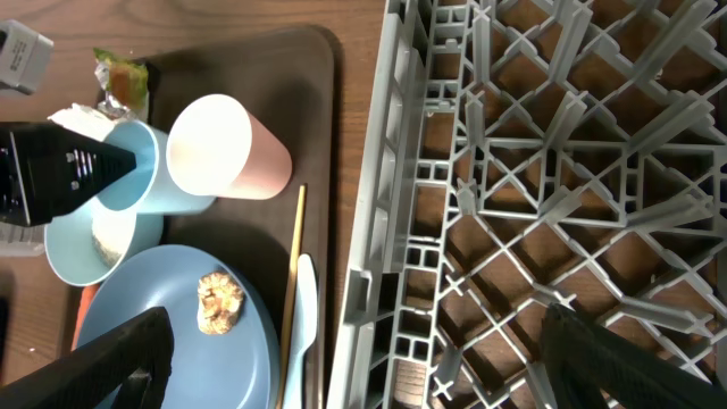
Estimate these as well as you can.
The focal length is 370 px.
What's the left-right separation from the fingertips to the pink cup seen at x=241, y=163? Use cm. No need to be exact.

9 left

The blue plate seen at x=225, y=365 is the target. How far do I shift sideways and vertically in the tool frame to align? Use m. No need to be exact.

0.12 left / 0.20 down

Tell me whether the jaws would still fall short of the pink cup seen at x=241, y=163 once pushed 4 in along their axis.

Yes.

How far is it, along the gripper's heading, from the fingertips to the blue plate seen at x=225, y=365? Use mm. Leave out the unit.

165

